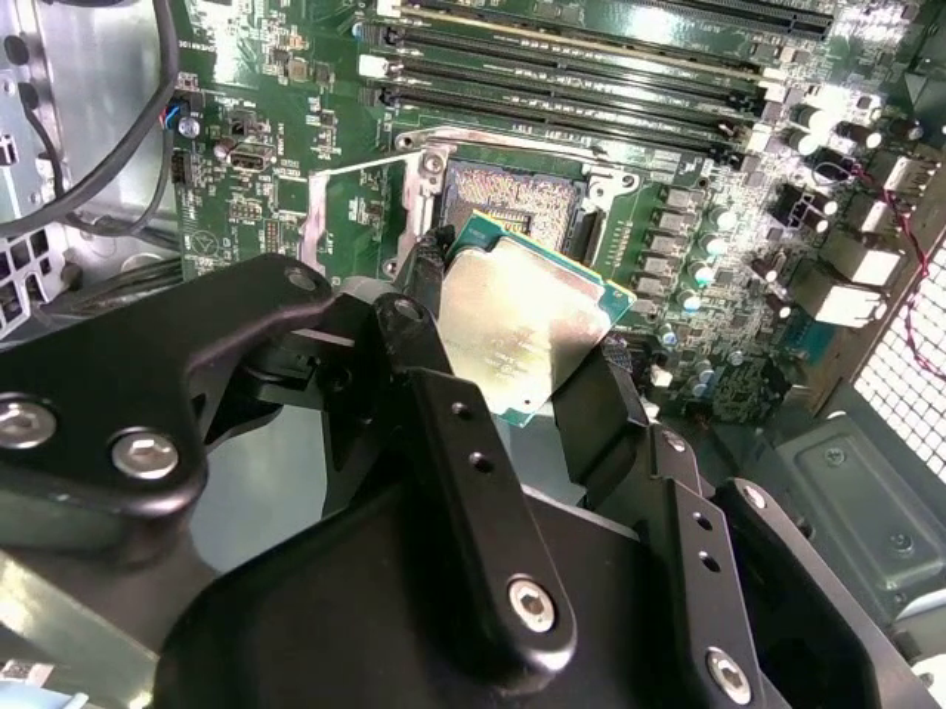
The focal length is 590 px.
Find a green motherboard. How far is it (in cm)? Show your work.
Position in the image: (682, 146)
Edge pixels: (179, 210), (883, 210)
Size in the image = 883 − 179 = 704 px
Real size ≈ 29.8 cm
Depth = focal length × real size ÷ size in the image = 590 × 29.8 ÷ 704 = 25.0 cm
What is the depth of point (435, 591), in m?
0.069
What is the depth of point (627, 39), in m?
0.216
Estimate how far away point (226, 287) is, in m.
0.095
